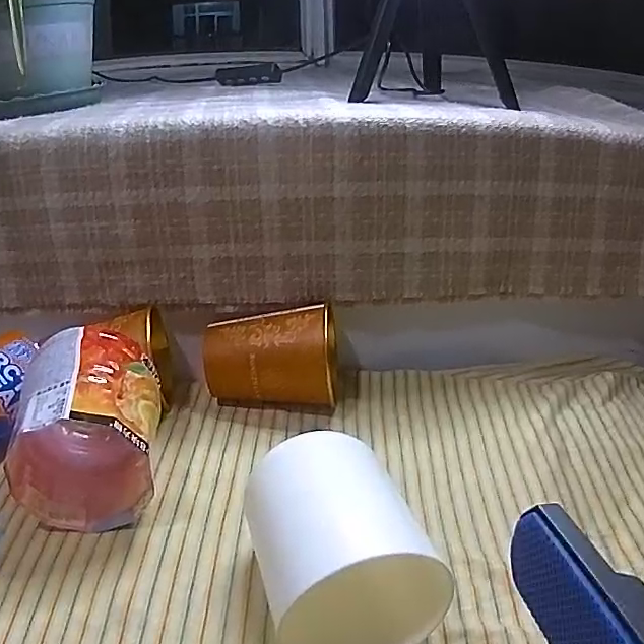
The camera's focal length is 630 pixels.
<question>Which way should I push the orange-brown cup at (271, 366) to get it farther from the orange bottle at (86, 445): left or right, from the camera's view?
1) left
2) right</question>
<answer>2</answer>
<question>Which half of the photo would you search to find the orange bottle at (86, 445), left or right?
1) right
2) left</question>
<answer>2</answer>
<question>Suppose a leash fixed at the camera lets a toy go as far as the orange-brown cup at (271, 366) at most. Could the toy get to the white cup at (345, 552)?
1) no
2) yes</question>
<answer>2</answer>
